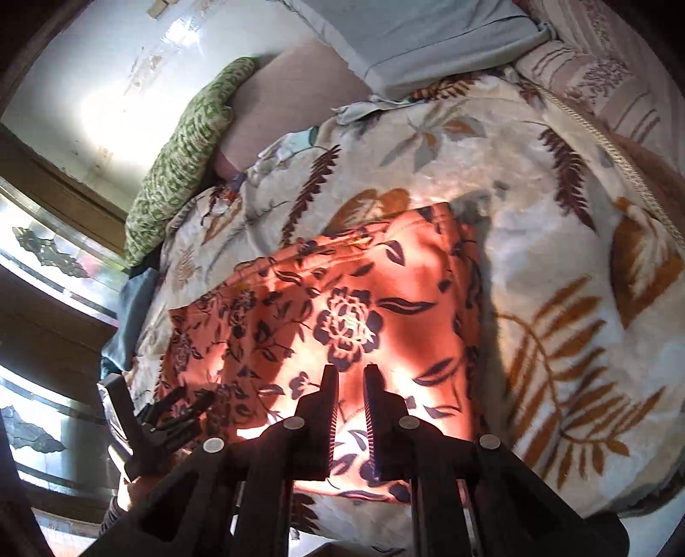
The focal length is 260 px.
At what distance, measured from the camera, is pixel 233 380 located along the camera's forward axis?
0.854 feet

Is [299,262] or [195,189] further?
[195,189]

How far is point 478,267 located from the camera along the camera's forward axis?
190 mm

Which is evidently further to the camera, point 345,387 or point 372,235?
point 372,235

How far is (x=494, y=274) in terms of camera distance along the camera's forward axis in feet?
0.591

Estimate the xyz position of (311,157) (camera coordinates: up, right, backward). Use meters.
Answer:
(0.266, -0.067, -0.432)

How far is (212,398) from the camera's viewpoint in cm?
28.3

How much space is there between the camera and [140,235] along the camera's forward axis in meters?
0.642

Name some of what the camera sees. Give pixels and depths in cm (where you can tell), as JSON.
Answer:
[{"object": "wall", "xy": [86, 86]}, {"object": "garment", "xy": [343, 309], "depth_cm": 22.6}]

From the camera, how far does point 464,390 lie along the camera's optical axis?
0.145 meters

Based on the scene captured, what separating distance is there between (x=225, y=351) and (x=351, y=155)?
0.341 metres

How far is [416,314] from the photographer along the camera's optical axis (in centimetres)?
18.6

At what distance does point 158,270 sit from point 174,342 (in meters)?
0.458

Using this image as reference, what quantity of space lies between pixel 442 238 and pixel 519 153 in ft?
0.549

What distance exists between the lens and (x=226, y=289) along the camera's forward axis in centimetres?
34.5

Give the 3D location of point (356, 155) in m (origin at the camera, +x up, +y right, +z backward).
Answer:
(0.229, 0.014, -0.367)

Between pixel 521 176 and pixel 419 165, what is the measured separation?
0.129 metres

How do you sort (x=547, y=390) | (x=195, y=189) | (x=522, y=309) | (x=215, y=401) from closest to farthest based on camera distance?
1. (x=547, y=390)
2. (x=522, y=309)
3. (x=215, y=401)
4. (x=195, y=189)
